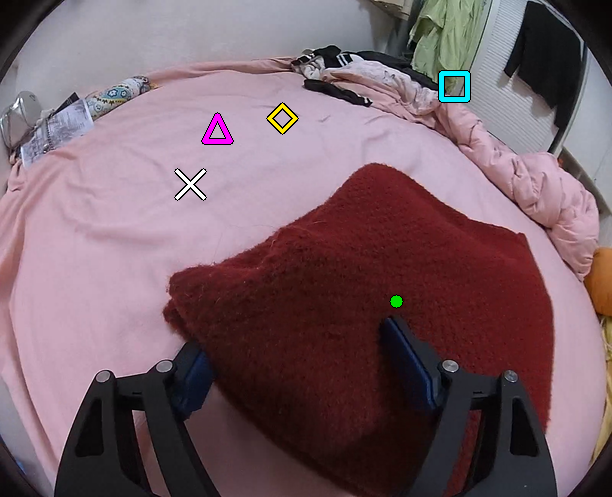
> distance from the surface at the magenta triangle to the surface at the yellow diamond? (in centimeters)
13.1 centimeters
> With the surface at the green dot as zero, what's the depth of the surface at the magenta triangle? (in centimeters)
19.7 centimeters
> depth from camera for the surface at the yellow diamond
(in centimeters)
37.9 centimeters
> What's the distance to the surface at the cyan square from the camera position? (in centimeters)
83.8 centimeters
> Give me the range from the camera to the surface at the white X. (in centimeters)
21.4 centimeters
